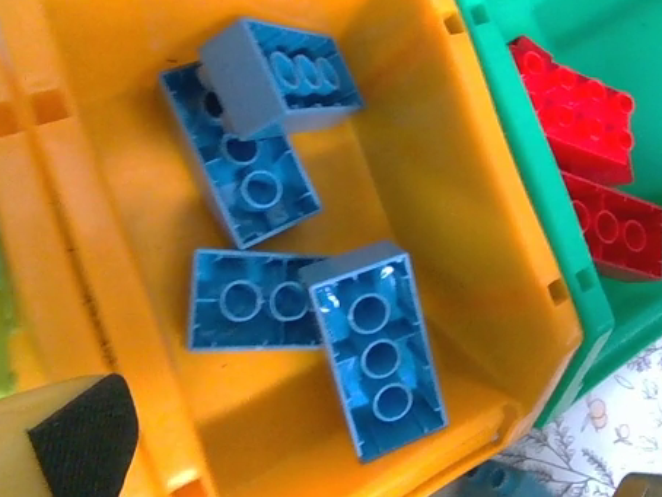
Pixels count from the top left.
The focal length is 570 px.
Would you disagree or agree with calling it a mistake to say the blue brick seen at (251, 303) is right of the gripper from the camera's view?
agree
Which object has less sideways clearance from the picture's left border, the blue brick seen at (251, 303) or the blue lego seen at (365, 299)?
the blue brick
